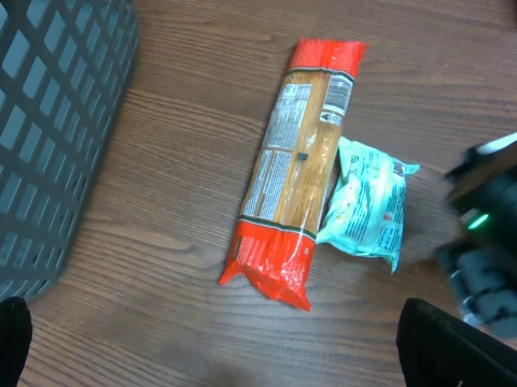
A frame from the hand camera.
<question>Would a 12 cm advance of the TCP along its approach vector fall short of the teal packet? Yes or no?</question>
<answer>Yes.</answer>
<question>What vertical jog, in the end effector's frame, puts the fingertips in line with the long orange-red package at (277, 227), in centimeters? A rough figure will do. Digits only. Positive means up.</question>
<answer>-10</answer>
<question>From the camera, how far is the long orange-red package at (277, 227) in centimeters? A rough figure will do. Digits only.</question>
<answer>33</answer>
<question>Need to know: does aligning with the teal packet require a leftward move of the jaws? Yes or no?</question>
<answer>No.</answer>
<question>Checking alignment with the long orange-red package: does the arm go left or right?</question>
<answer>right</answer>
